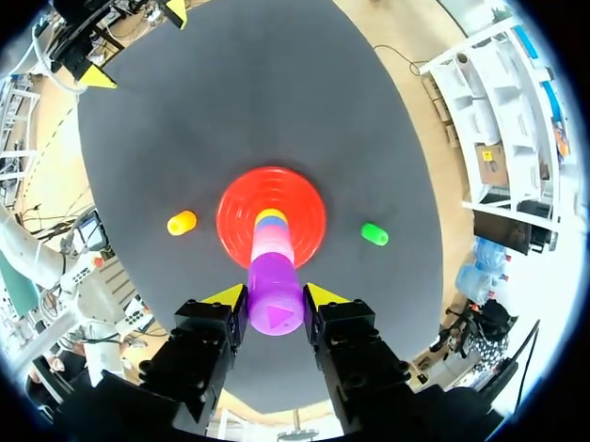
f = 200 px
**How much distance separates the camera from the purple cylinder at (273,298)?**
About 4.1 inches

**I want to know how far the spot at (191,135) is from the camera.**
About 10.8 inches

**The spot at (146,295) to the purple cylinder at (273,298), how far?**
About 15.6 inches

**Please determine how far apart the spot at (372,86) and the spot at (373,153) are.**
About 5.3 inches

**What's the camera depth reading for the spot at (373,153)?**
About 12.4 inches

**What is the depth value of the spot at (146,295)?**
About 12.6 inches

